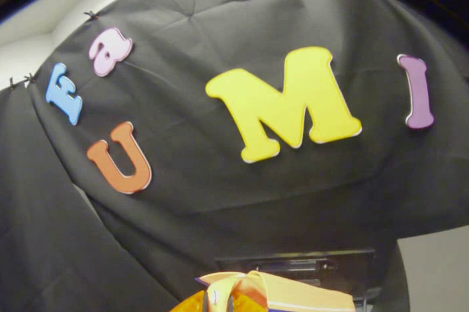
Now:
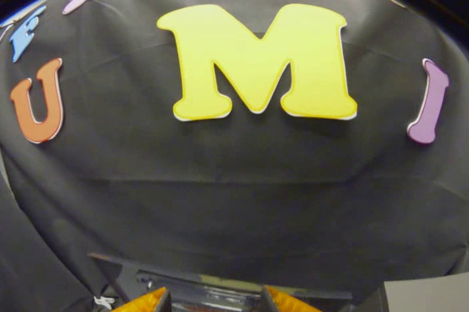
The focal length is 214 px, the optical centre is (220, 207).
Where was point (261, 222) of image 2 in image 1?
[322, 220]
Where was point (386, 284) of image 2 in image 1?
[400, 240]
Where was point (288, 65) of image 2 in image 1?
[306, 108]
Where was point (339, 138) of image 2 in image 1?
[357, 145]
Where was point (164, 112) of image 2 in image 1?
[234, 157]
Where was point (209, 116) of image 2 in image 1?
[266, 156]
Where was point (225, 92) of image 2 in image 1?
[272, 137]
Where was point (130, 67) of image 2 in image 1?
[196, 128]
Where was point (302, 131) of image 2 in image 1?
[329, 148]
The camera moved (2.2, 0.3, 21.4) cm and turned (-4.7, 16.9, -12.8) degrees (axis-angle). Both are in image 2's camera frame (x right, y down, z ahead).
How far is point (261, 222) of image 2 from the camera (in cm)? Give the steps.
In image 1: (322, 220)
Lens distortion: too large to triangulate
Depth by eye ≈ 57.4 cm
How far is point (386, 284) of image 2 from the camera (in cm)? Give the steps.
In image 1: (400, 240)
Lens distortion: too large to triangulate
Depth by eye ≈ 19.1 cm
